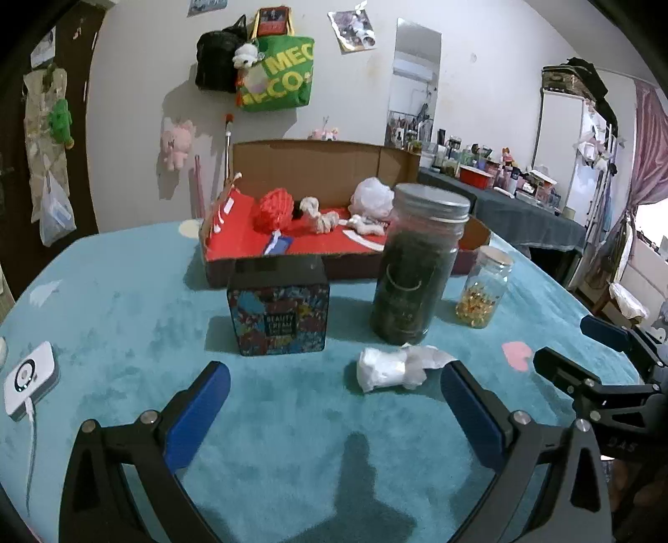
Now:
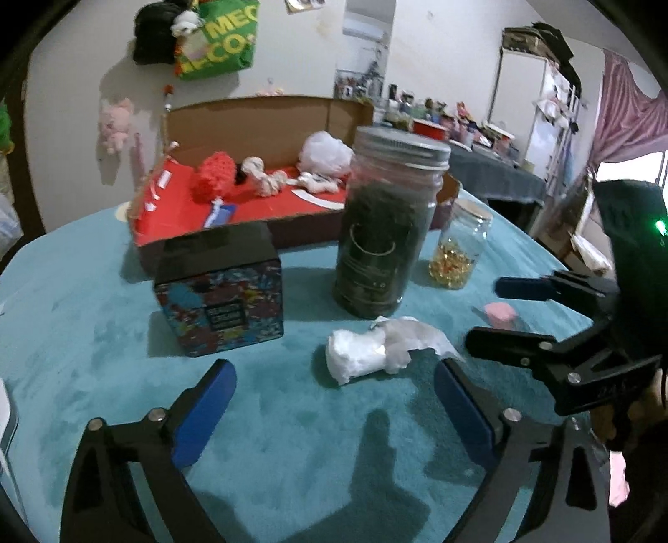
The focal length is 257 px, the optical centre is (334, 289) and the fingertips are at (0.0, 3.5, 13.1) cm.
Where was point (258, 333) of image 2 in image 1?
[303, 344]
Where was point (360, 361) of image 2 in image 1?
[383, 374]
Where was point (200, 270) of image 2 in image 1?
[266, 284]
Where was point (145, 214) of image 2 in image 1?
[213, 234]
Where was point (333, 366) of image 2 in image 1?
[361, 374]
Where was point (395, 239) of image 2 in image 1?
[421, 277]
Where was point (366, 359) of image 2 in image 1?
[388, 373]
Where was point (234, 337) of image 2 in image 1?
[283, 344]
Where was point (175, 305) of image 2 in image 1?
[241, 309]
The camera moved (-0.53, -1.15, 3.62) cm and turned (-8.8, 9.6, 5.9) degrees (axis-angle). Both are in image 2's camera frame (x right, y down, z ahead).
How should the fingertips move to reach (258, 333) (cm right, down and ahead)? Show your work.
In image 1: (303, 344)
Lens distortion: small
With the camera's turn undone = (303, 344) rotated by (8.8, -9.6, -5.9) degrees = (263, 310)
Disparity in y = 310 - 333 = -23 px
Pixels from centre = 310 - 289 = 21 px
Depth = (focal length * move down - pixels from centre * move ahead) / disparity = (257 * (-1.15) - 21 * 3.62) / (-23) = (-295.55 - 76.02) / (-23) = -371.57 / (-23) = 16.2 cm
Right of the camera ≈ -5.1 cm
Down from the camera ≈ 2.9 cm
From the fingertips = (right, down, depth) - fingertips = (-5.1, 2.9, 16.2) - (0.0, 3.5, 13.1) = (-5.1, -0.6, 3.1) cm
Between the fingers? no
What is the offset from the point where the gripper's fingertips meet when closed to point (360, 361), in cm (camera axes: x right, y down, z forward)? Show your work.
In image 1: (383, 374)
Lens distortion: small
With the camera's turn undone = (383, 374) rotated by (8.8, -9.6, -5.9) degrees = (344, 328)
Disparity in y = 328 - 361 = -33 px
Pixels from centre = 328 - 289 = 39 px
Depth = (focal length * move down - pixels from centre * move ahead) / disparity = (257 * (-1.15) - 39 * 3.62) / (-33) = (-295.55 - 141.18) / (-33) = -436.73 / (-33) = 13.2 cm
Right of the camera = (x - centre x) * depth / focal length = (360 - 334) * 13.2 / 257 = 1.3 cm
Down from the camera = (y - centre y) * depth / focal length = (361 - 289) * 13.2 / 257 = 3.7 cm
From the fingertips = (right, down, depth) - fingertips = (1.3, 3.7, 13.2) - (0.0, 3.5, 13.1) = (1.3, 0.2, 0.1) cm
Between the fingers? yes
